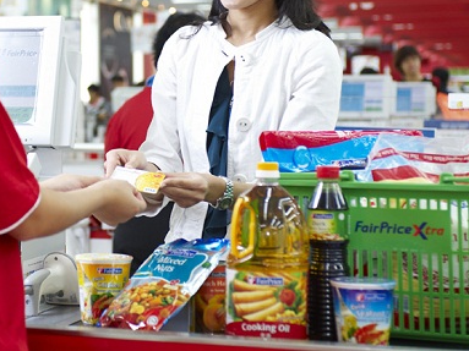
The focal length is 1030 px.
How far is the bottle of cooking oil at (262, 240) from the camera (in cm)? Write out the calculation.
Endpoints: (269, 162), (265, 337)
Real span ~ 29.5 cm
Apparent span = sqrt((269 - 265)**2 + (337 - 162)**2) = 175 px
Depth = focal length * real span / apparent span = 1030 * 29.5 / 175 = 173.6 cm
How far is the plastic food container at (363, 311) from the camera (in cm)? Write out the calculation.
Endpoints: (363, 277), (363, 344)
Real span ~ 11.1 cm
Apparent span = 344 - 277 = 67 px
Depth = focal length * real span / apparent span = 1030 * 11.1 / 67 = 170.6 cm
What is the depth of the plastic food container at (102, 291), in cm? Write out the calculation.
Endpoints: (95, 253), (95, 325)
Real span ~ 13.7 cm
Apparent span = 325 - 253 = 72 px
Depth = focal length * real span / apparent span = 1030 * 13.7 / 72 = 196.0 cm
